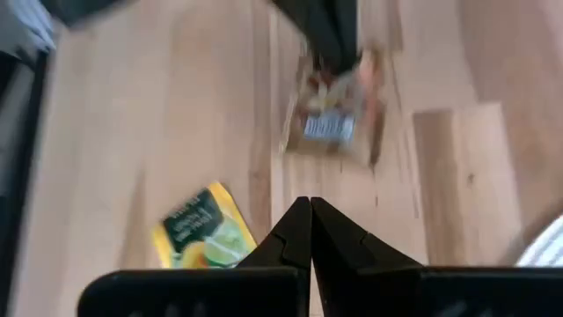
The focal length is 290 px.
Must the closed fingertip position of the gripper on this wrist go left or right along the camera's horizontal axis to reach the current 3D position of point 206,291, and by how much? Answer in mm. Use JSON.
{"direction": "left", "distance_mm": 20}

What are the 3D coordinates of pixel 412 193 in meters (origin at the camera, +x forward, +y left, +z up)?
(0.151, -0.067, -0.018)

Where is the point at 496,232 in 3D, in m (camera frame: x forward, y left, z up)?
(0.137, -0.102, -0.036)

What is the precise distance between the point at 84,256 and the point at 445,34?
0.935 feet

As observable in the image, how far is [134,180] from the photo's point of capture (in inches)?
8.15

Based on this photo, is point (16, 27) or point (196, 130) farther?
point (16, 27)

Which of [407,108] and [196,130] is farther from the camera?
[196,130]

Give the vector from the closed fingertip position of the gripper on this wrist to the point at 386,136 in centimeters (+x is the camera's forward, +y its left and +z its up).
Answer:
(5.1, -4.6, 3.1)

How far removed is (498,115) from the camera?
0.478 ft

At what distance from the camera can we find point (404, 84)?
0.163 meters

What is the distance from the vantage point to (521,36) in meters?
0.149

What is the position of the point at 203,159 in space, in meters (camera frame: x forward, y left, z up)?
(0.193, 0.057, -0.001)

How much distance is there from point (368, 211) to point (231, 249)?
0.085m

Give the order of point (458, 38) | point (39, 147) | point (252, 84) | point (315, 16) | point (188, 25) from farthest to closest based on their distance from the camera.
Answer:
point (39, 147), point (188, 25), point (252, 84), point (458, 38), point (315, 16)

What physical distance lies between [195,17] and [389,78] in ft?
0.506

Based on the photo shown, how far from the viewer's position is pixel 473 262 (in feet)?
0.451

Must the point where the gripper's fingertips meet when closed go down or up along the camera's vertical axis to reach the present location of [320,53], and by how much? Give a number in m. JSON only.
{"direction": "up", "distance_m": 0.071}

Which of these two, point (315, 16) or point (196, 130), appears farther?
point (196, 130)

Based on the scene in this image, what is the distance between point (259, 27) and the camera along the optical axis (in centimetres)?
19.9

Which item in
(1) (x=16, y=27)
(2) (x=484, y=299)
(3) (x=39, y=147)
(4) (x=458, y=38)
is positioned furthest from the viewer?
(1) (x=16, y=27)

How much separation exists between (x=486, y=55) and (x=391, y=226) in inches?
4.18

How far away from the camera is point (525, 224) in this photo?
5.27 inches

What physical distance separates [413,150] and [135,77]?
212 millimetres

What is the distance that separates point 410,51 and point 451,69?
0.081 ft

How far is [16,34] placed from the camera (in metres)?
0.279

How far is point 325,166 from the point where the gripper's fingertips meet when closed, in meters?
0.061

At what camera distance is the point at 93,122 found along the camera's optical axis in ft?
0.754
